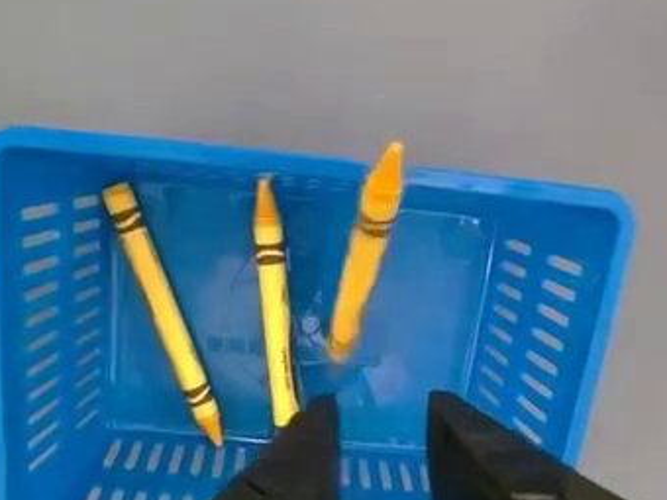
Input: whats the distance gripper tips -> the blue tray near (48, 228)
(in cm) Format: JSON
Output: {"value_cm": 10.9}
